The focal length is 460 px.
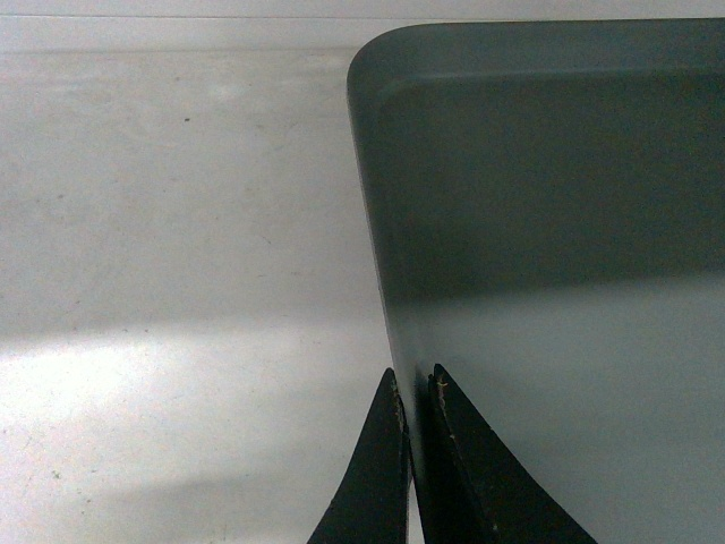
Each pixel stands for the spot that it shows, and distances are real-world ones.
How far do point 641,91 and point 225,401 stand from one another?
0.200 meters

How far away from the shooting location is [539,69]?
17.2 centimetres

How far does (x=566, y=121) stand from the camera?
16.1 centimetres

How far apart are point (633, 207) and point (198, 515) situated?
168 mm

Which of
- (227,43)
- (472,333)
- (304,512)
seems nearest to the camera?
(472,333)

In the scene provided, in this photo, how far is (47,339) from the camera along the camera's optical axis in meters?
0.177

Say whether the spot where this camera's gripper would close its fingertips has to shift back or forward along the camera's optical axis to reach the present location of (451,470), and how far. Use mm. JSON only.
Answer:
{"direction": "back", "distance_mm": 23}

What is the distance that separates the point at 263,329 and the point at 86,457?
0.240ft

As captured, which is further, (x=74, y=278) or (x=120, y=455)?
(x=74, y=278)

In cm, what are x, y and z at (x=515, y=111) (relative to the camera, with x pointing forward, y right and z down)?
(16.0, 5.2, -5.9)

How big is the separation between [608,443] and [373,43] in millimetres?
141

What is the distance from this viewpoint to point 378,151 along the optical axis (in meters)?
0.147

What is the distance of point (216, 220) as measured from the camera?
0.710 feet

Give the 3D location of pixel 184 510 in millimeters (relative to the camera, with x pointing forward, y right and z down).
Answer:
(145, -59, 74)

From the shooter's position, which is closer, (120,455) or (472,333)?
(472,333)

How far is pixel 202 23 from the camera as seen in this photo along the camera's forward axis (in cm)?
28.1

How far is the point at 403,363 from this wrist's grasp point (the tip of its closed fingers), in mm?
5

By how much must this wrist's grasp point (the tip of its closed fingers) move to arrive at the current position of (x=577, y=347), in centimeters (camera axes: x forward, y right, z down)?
(0.9, 4.1, -0.6)

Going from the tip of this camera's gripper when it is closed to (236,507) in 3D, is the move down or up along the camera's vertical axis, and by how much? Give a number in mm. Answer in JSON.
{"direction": "down", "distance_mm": 51}

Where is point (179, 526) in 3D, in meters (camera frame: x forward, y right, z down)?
(0.143, -0.060, 0.078)

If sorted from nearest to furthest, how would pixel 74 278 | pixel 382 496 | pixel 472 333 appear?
pixel 382 496, pixel 472 333, pixel 74 278

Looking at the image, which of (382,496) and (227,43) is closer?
(382,496)

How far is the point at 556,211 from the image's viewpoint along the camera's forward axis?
5.33 inches

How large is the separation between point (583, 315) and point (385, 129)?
0.276 feet

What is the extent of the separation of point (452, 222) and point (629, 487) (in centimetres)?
7.7

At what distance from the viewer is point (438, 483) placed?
0.085 m

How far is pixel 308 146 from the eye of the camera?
0.248 meters
